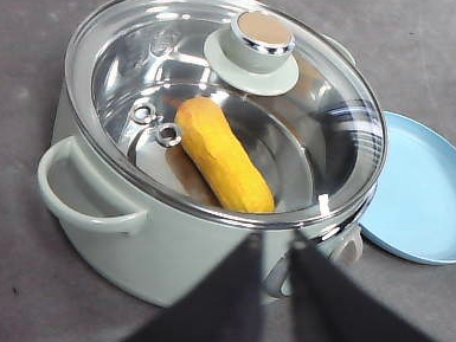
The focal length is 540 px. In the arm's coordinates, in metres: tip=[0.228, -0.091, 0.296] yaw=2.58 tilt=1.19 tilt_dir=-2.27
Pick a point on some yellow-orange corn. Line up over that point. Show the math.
Yellow-orange corn: pixel (224, 156)
Going straight down, the gripper lands: below the picture
Error right in the picture ≈ 0.022 m
Error up in the picture ≈ 0.231 m
Picture right, in the arm's axes = (cos(yaw), sin(yaw)) = (cos(2.58), sin(2.58)) = (-0.846, 0.533)
Picture up, in the arm's axes = (-sin(yaw), cos(yaw)) = (-0.533, -0.846)
Move = error right × picture right + error up × picture up = 0.022 × (-0.846, 0.533) + 0.231 × (-0.533, -0.846) = (-0.142, -0.184) m
New position = tip + move = (0.228, -0.091) + (-0.142, -0.184) = (0.086, -0.275) m
Distance to move = √((-0.142)² + (-0.184)²) = 0.232 m
Lined up to begin with (within 0.02 m)? 0.232 ≥ 0.02, so no
